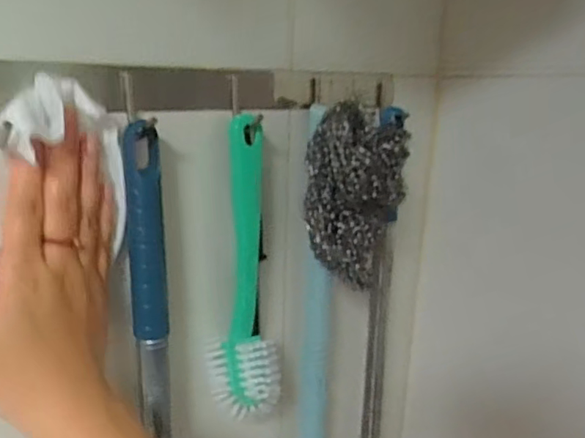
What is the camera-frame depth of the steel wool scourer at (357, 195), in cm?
41.3
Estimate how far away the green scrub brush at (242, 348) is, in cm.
39.9
